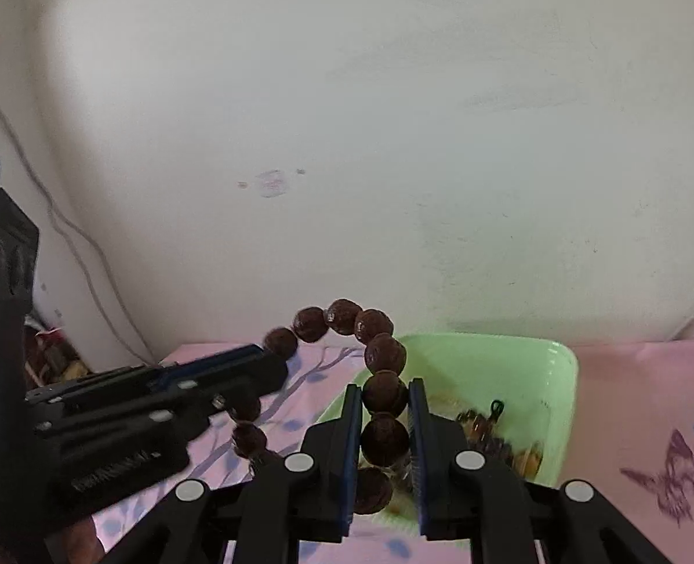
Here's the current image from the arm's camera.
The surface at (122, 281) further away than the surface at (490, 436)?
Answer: yes
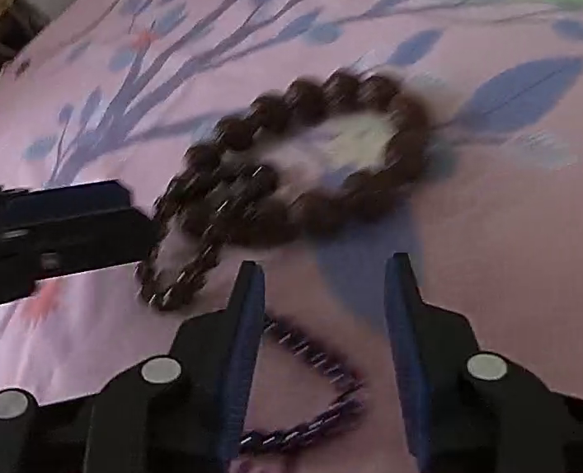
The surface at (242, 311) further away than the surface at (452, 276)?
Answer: no
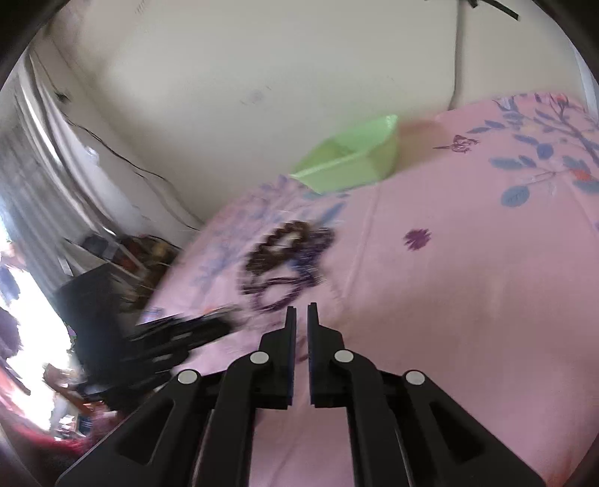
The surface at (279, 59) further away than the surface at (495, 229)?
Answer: yes
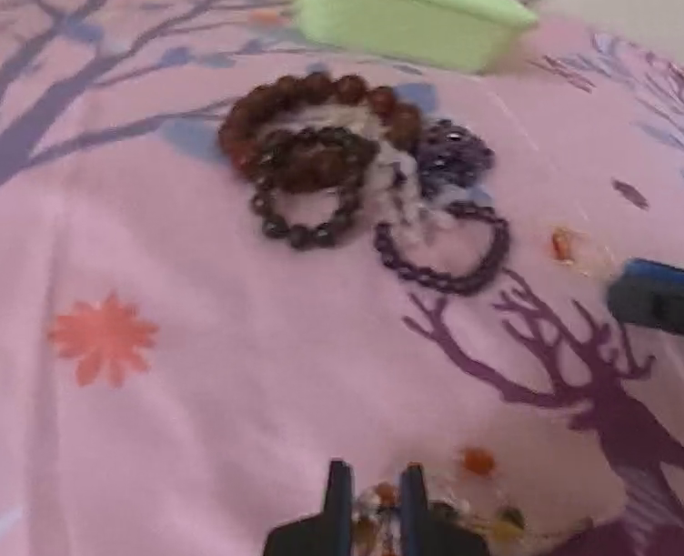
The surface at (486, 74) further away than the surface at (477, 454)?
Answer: yes
